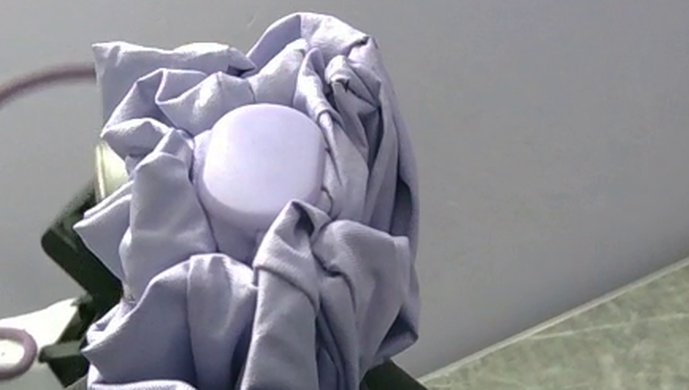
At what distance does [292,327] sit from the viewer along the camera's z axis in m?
0.082

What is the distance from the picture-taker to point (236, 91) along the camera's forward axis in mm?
107

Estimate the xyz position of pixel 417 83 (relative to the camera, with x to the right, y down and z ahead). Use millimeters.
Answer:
(71, -112, 708)

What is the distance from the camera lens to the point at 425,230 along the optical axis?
0.785 metres

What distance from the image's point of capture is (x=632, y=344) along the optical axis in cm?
71.8

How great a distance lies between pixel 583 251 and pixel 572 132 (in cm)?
15.0

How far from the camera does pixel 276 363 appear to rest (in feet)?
0.264

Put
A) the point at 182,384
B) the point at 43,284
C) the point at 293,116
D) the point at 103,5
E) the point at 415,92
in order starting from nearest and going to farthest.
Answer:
the point at 182,384, the point at 293,116, the point at 103,5, the point at 415,92, the point at 43,284

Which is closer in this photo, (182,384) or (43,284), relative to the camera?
(182,384)

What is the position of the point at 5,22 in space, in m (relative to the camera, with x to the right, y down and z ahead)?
(-0.334, -0.169, 0.657)

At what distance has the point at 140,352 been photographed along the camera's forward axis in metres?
0.086

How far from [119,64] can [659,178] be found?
76.3 centimetres

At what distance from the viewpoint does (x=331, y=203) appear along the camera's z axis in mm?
96

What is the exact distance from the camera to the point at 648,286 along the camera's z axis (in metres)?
0.772

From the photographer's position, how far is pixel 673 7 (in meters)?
0.694

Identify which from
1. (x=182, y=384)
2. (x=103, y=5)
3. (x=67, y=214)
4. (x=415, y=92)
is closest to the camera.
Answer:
(x=182, y=384)

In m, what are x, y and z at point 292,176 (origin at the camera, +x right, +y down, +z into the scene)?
(-0.007, -0.002, 0.095)

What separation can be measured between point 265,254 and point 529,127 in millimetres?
687

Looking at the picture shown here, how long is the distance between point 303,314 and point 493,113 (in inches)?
26.41

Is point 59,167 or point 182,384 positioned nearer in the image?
point 182,384

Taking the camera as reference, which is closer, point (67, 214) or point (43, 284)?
point (67, 214)

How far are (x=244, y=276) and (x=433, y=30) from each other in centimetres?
63.0

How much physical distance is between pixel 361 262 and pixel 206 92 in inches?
1.45
